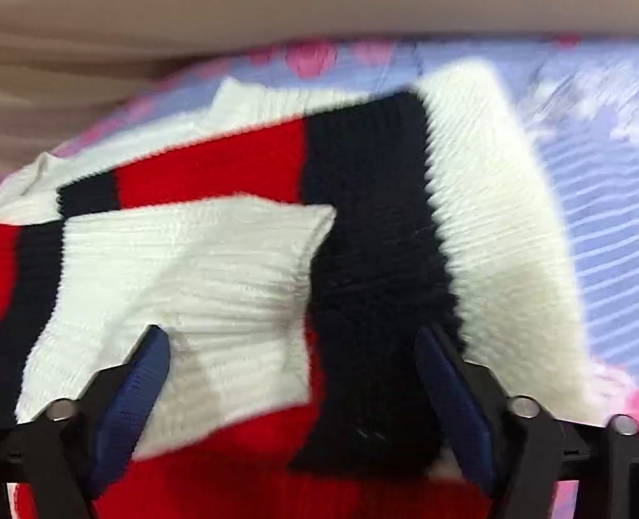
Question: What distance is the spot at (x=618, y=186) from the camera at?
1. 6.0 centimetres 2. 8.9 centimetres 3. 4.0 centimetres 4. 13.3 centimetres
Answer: 4.

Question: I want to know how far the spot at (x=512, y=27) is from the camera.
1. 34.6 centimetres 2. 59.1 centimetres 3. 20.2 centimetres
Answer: 3.

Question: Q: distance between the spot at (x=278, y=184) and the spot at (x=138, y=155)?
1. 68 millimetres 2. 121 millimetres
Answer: 2.

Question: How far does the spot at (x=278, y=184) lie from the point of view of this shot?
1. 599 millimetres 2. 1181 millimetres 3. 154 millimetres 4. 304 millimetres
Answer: 3.

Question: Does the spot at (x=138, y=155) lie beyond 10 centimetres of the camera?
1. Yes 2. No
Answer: 1.

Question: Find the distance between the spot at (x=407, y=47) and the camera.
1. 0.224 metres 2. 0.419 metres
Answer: 1.

